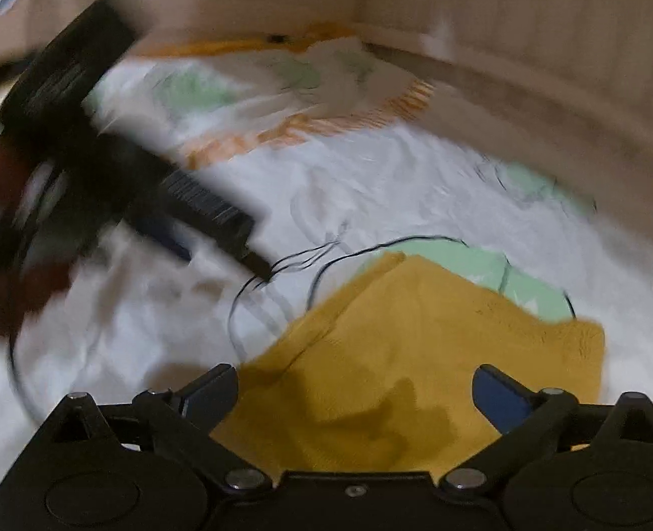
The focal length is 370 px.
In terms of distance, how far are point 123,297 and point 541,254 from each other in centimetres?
43.4

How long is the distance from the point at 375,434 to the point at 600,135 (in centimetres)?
101.0

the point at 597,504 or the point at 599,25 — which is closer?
the point at 597,504

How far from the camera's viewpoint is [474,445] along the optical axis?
181 millimetres

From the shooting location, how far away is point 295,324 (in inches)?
9.80

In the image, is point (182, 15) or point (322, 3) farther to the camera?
point (322, 3)

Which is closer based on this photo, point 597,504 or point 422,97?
point 597,504

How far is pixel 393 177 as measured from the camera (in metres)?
0.509

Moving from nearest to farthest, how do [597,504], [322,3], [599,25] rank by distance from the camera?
[597,504], [599,25], [322,3]

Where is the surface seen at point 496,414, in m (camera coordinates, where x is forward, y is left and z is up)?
(0.100, -0.052, -0.046)

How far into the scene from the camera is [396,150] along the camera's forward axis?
1.983 feet

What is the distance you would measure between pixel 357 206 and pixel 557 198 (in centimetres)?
39.8

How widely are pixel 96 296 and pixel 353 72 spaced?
2.872ft

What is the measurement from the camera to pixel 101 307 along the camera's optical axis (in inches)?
8.81

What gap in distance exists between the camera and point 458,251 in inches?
14.11

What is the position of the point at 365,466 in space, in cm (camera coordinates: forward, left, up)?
(16.8, -1.8, -10.0)

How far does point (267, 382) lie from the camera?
0.672 ft

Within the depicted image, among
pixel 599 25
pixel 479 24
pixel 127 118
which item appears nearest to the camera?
pixel 127 118

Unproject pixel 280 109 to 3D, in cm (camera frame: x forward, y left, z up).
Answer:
(66.2, 9.1, 29.2)

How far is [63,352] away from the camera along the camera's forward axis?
0.189m

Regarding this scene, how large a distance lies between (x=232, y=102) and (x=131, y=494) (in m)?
0.698

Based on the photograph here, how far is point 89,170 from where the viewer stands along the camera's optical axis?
116 millimetres

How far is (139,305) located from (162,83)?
0.508 m
